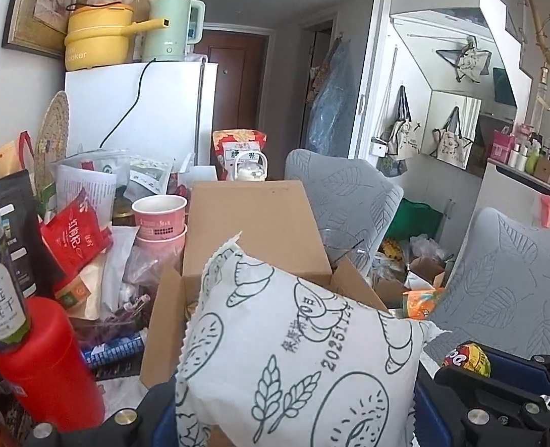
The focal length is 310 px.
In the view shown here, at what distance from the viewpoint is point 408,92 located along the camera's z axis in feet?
6.351

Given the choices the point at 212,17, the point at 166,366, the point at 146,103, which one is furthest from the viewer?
the point at 212,17

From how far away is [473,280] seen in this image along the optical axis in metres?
0.630

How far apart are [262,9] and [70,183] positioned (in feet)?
9.585

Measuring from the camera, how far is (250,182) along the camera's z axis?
0.632 meters

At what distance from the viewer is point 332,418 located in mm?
61

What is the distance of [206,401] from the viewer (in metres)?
0.062

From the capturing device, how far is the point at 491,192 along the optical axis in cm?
142.2

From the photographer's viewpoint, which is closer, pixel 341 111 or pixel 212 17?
pixel 341 111

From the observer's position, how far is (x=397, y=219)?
86.14 inches

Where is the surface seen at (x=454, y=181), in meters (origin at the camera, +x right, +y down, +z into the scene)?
(1.295, -0.351, 1.980)

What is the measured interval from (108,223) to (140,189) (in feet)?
0.538

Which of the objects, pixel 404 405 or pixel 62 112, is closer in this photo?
pixel 404 405

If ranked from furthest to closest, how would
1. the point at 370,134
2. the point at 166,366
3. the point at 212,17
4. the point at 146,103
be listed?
the point at 212,17, the point at 370,134, the point at 146,103, the point at 166,366

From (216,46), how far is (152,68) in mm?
3059

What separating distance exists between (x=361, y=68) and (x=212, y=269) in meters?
2.104

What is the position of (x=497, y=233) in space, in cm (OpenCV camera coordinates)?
(53.3, 0.4, 60.7)

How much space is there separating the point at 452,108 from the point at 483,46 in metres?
0.710

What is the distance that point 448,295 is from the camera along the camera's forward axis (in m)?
0.672

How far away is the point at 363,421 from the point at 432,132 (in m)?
2.543

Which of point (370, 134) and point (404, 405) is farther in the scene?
point (370, 134)

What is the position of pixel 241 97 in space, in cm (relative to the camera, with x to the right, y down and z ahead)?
(-43.9, -161.4, 369.8)

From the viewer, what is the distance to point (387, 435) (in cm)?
6.2
